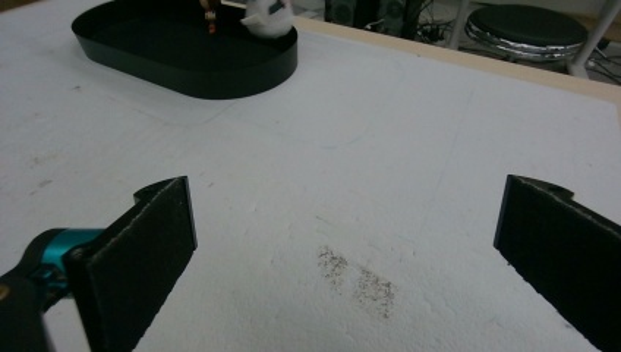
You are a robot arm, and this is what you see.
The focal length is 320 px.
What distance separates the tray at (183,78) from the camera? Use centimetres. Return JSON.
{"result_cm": 30.6}
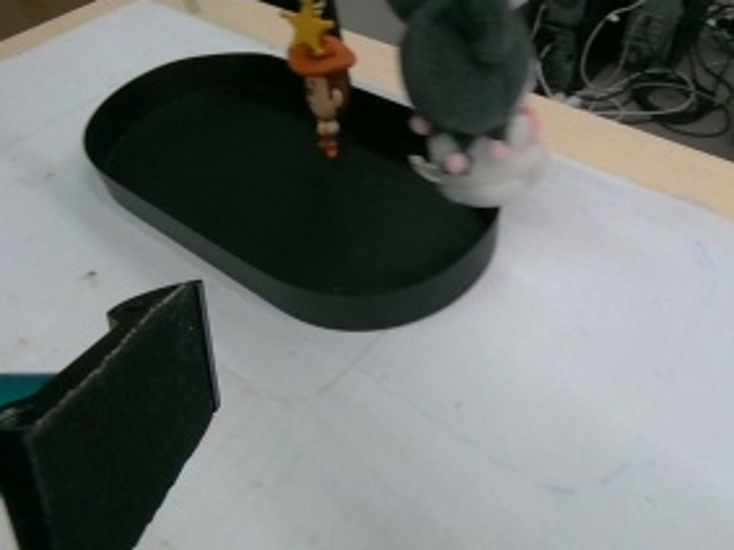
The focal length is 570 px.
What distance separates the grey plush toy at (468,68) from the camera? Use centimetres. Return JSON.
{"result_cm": 23.9}
